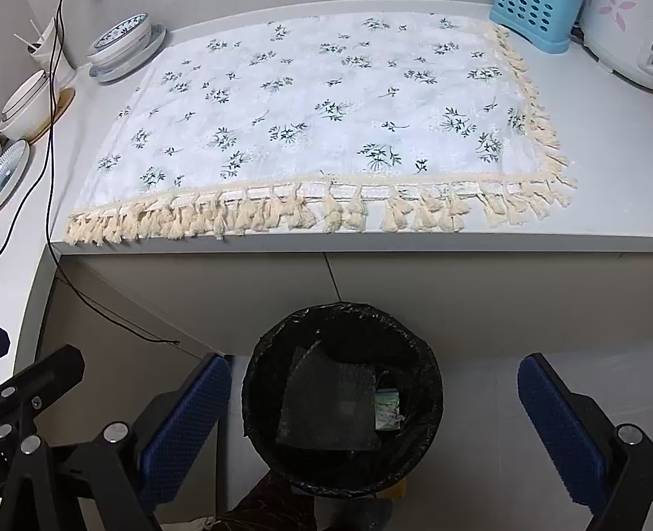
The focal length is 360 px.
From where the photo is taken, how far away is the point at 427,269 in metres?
0.43

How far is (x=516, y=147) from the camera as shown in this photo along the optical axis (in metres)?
0.33

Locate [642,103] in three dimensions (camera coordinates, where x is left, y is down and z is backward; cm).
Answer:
(-49.8, -26.7, -36.2)

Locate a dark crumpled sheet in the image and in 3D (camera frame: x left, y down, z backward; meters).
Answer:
[326, 412], at (0.006, 0.259, -0.594)

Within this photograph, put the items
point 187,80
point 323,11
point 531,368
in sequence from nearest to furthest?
point 531,368 → point 187,80 → point 323,11

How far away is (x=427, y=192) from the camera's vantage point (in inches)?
12.87

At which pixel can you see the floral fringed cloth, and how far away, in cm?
(323, 114), 40.4 cm

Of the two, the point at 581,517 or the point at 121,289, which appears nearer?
the point at 121,289

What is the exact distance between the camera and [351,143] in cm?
37.1

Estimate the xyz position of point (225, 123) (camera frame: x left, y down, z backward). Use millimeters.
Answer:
(136, -181, -427)

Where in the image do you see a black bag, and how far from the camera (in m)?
(288, 346), 0.544 m

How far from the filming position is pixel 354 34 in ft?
1.61

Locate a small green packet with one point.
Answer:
[388,408]

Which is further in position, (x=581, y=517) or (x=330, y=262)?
(x=581, y=517)

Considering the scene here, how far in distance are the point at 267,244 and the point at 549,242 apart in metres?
0.29

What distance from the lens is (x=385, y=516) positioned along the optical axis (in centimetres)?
85.1

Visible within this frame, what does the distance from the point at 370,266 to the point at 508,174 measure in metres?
0.20

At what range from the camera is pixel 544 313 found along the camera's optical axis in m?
0.54

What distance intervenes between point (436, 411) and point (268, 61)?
562 mm

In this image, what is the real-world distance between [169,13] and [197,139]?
1.542 feet

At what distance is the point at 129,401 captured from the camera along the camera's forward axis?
618 millimetres
